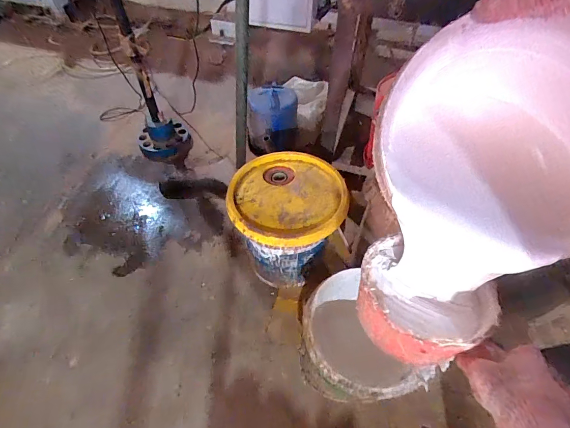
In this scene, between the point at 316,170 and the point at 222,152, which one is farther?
the point at 222,152

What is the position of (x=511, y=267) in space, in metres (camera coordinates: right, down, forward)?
(0.264, 0.062, 0.379)

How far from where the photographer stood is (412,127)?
1.623ft

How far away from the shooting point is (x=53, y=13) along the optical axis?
1539 millimetres

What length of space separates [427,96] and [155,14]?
192.4 centimetres

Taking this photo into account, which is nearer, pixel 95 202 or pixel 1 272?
pixel 1 272

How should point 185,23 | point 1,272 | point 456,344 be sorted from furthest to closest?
point 185,23, point 1,272, point 456,344

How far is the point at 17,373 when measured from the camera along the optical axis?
0.812 m

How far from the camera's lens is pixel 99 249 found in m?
1.062

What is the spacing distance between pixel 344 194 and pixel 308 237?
0.476 ft

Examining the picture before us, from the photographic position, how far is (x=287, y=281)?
3.100 ft

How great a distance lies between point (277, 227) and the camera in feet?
2.454

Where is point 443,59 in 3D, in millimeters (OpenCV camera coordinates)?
(235, -229, 485)

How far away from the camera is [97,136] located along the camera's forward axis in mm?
1360

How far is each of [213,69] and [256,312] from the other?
1308 millimetres

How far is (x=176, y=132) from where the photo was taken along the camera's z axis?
1.316 meters

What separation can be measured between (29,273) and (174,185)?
50.5cm

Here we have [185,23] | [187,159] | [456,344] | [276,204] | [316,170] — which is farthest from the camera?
[185,23]

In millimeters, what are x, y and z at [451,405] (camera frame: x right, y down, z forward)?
(420, 484, 823)

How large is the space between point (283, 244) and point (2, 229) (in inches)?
39.05

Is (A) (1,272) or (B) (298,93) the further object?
(B) (298,93)

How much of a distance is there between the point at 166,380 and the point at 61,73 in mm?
1428

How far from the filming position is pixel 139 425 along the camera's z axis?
0.761m
